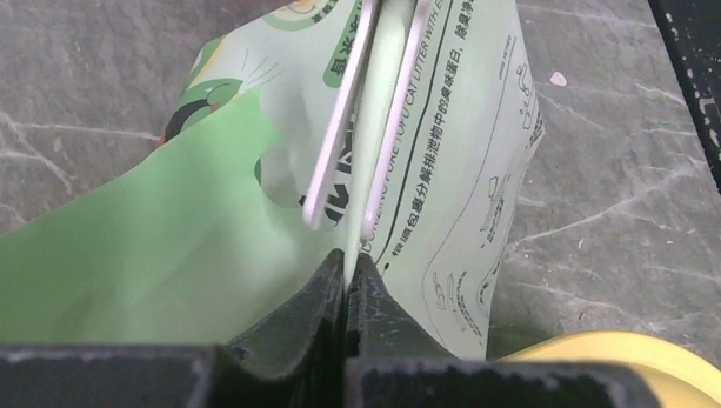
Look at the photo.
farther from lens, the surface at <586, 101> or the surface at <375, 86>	The surface at <586, 101>
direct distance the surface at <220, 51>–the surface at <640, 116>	0.249 metres
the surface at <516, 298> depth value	0.287 metres
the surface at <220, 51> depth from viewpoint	0.212 metres
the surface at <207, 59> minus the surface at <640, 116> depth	-0.092 metres
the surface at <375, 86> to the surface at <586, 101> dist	0.232 metres
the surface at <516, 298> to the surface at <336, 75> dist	0.169 metres
